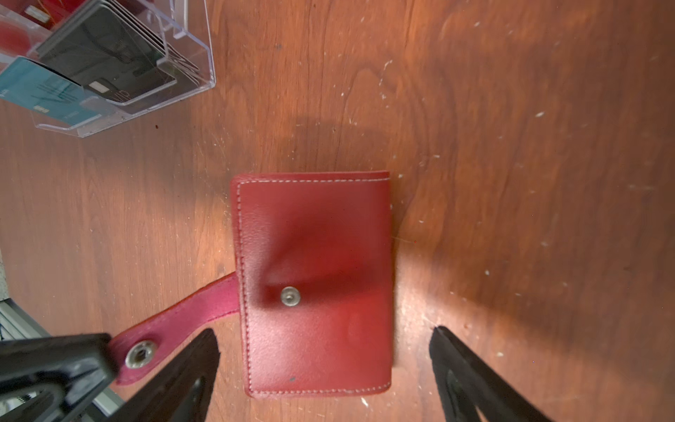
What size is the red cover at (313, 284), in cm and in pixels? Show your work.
Physical span ≈ 10.0 cm
Edges: (310, 173), (317, 395)
Apparent span = √((317 − 310)² + (395 − 173)²) = 222 px
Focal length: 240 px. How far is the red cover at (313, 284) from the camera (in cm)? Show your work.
Depth = focal length × physical span / apparent span = 240 × 10.0 / 222 = 10.8 cm
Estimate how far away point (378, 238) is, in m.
0.107
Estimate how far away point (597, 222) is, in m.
0.089
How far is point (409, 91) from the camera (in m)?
0.110
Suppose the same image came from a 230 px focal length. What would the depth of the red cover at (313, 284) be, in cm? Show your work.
Depth = focal length × physical span / apparent span = 230 × 10.0 / 222 = 10.4 cm
